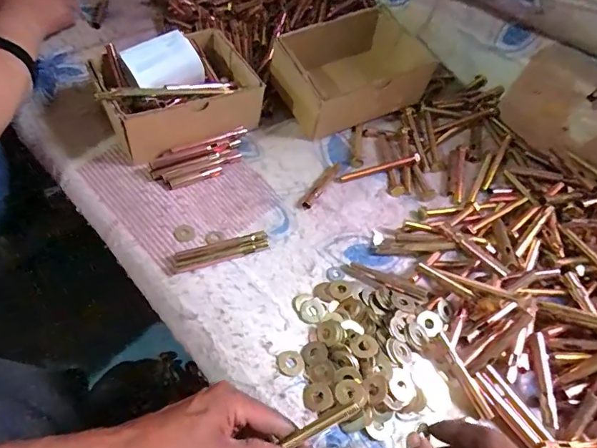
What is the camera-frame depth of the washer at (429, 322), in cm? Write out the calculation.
Opposite edges: (421, 311), (437, 335)
Actual size across the view ≈ 2.9 cm
Size in the image = √((437 − 421)² + (335 − 311)²) = 29 px
Focal length ≈ 410 px
Depth = focal length × actual size ÷ size in the image = 410 × 2.9 ÷ 29 = 41.0 cm
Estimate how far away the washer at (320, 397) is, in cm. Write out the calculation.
Opposite edges: (302, 397), (334, 397)
Actual size across the view ≈ 2.8 cm
Size in the image = 334 − 302 = 32 px
Depth = focal length × actual size ÷ size in the image = 410 × 2.8 ÷ 32 = 35.9 cm
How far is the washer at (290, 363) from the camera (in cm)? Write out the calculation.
Opposite edges: (276, 364), (305, 364)
Actual size across the view ≈ 2.8 cm
Size in the image = 305 − 276 = 29 px
Depth = focal length × actual size ÷ size in the image = 410 × 2.8 ÷ 29 = 39.6 cm
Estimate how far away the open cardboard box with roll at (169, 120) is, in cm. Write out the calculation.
Opposite edges: (109, 122), (257, 73)
Actual size across the view ≈ 19.7 cm
Size in the image = √((257 − 109)² + (122 − 73)²) = 156 px
Depth = focal length × actual size ÷ size in the image = 410 × 19.7 ÷ 156 = 51.8 cm
